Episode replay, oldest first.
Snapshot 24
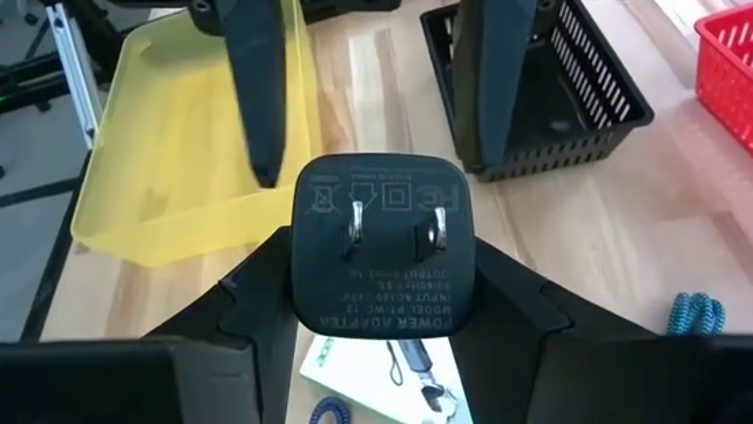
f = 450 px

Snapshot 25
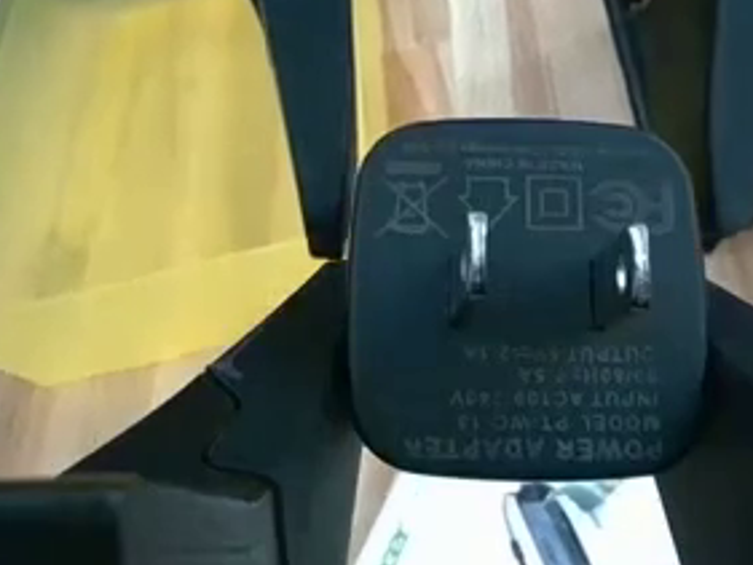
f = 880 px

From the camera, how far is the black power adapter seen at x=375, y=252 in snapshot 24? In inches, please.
about 3.0 inches
